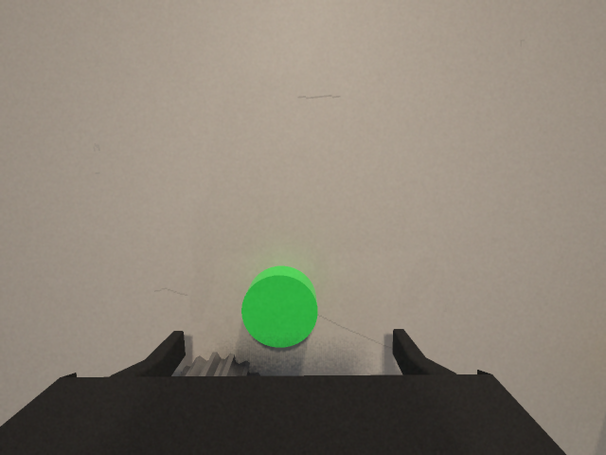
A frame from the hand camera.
If you measured straight from point (535, 201) to point (594, 282) with a ruler, what would you get? Approx. 2.1 inches.
Give me the depth of the cap at (280, 307). Approx. 5.9 inches.
Could you check if point (323, 105) is closer to the camera than 8 inches? Answer yes or no. Yes.
Report the point-to-point distance between point (387, 56) and the cap at (280, 307). Approx. 4.9 inches.
